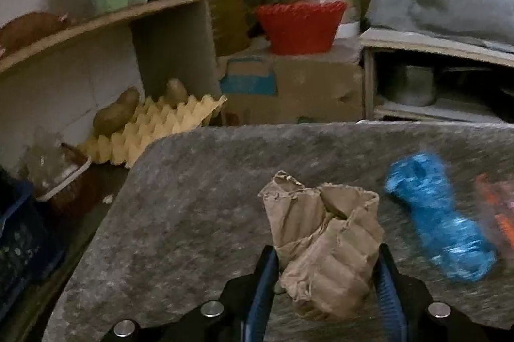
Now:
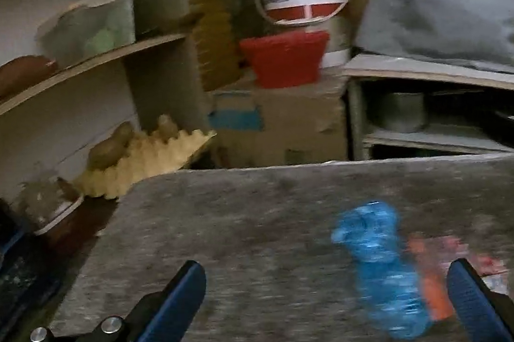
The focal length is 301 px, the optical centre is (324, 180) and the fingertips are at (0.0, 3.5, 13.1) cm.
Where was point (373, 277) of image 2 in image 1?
[433, 223]
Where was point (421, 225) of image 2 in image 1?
[459, 181]
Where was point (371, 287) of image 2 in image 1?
[432, 233]
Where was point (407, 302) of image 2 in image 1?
[471, 244]
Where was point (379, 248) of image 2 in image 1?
[436, 195]
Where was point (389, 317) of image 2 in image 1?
[453, 260]
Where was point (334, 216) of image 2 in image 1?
[381, 168]
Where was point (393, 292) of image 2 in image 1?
[456, 235]
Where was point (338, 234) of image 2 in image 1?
[391, 183]
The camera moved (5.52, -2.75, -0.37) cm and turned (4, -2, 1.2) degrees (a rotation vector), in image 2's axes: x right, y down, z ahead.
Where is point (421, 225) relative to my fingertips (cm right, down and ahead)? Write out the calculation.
Same point in image 1: (459, 181)
Lens distortion: too large to triangulate
Estimated depth ≈ 28.6 cm
Right of the camera ≈ 9.6 cm
Down from the camera ≈ 4.5 cm
Offset = (right, down, depth) - fingertips = (9.6, 4.5, 28.6) - (0.0, 3.5, 13.1) = (9.6, 1.0, 15.5) cm
Would closing now pinch that exact spot? no
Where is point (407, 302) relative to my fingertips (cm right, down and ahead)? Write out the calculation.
Same point in image 1: (471, 244)
Lens distortion: too large to triangulate
Estimated depth ≈ 19.1 cm
Right of the camera ≈ 5.8 cm
Down from the camera ≈ 8.5 cm
Offset = (right, down, depth) - fingertips = (5.8, 8.5, 19.1) - (0.0, 3.5, 13.1) = (5.8, 5.0, 6.0) cm
Would closing now pinch that exact spot? no
